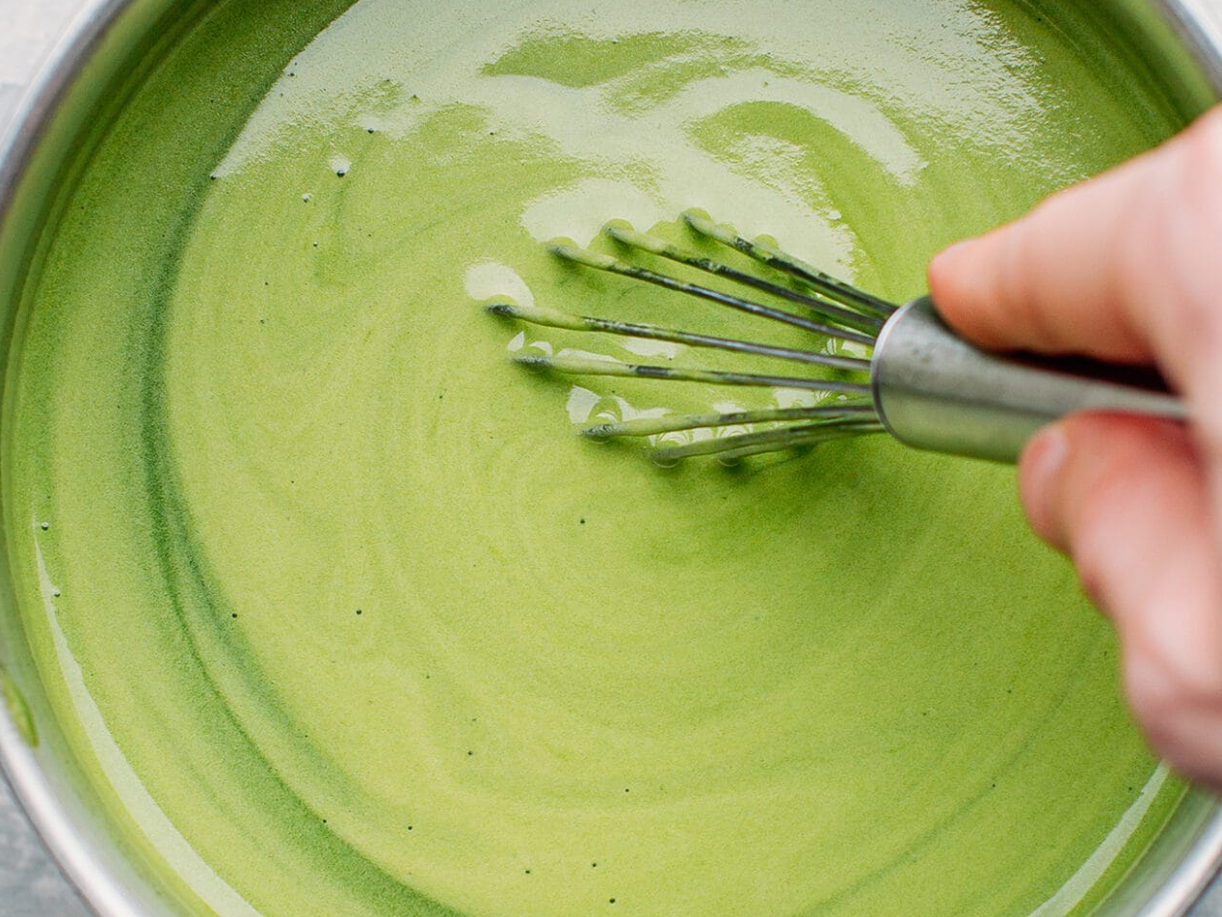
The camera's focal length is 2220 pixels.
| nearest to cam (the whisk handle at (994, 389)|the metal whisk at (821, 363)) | the whisk handle |
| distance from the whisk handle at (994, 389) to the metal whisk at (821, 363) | 2.3 inches |
